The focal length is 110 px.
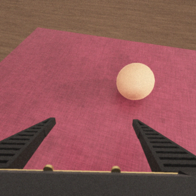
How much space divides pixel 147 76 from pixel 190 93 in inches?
4.21

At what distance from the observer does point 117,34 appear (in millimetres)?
1673

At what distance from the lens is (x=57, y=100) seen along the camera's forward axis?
0.645 feet

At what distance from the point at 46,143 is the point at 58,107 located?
0.188 feet

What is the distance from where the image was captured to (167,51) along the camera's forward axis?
0.796 ft

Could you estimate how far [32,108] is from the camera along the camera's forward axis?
19.3cm

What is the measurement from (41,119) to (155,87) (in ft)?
0.655

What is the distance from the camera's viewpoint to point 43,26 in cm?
192.5

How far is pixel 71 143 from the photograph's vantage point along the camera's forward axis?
0.523ft

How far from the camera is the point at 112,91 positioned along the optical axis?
0.199 m

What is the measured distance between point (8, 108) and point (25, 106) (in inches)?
1.07

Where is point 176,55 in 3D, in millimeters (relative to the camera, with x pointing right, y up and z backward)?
(171, 92, -234)

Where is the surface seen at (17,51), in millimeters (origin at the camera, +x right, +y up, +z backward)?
(-191, 111, -275)

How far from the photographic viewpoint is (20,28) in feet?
6.296

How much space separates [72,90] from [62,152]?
10.2 cm

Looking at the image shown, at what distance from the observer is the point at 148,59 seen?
23.3cm

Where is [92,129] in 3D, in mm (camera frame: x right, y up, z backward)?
(-8, -47, -167)

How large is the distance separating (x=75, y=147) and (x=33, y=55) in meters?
0.231
